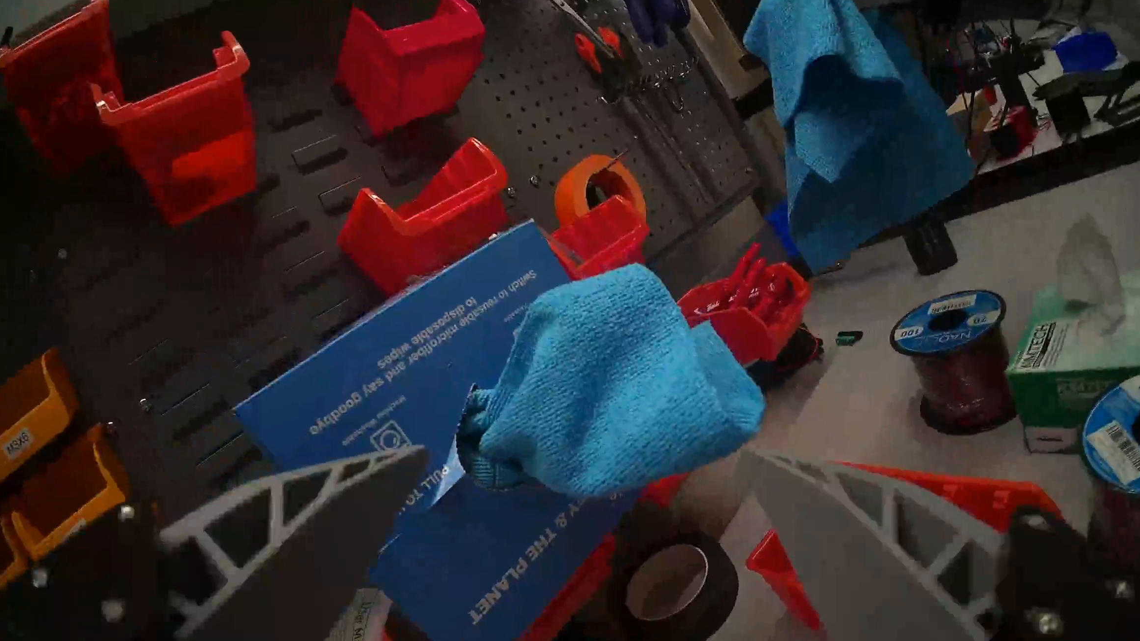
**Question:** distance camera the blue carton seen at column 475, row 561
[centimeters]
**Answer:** around 23.6 centimeters

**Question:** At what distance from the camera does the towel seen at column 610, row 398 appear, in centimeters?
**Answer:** around 20.9 centimeters

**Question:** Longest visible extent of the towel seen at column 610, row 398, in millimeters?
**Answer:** around 140 millimeters

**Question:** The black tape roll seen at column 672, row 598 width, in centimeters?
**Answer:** around 10.5 centimeters

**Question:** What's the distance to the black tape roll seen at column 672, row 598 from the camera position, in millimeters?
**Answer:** around 377 millimeters

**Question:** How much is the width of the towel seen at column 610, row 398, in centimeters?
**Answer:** around 9.3 centimeters

